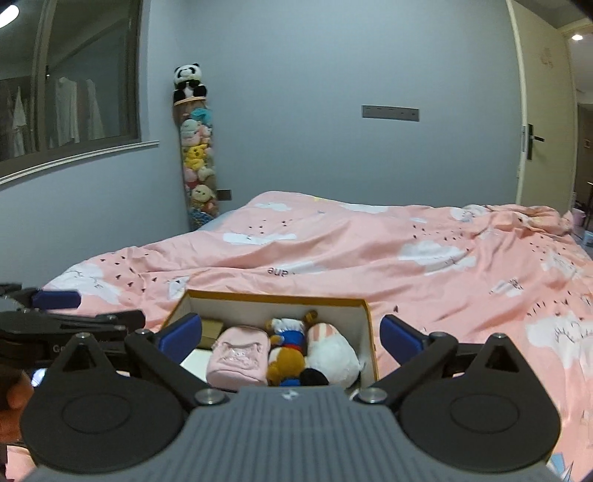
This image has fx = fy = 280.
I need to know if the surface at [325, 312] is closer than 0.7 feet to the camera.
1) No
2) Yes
1
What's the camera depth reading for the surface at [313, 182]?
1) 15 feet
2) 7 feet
2
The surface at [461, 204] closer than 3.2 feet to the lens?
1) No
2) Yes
1
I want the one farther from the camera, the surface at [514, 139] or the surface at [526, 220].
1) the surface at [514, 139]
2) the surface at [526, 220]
1
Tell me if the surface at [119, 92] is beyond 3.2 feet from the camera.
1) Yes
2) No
1
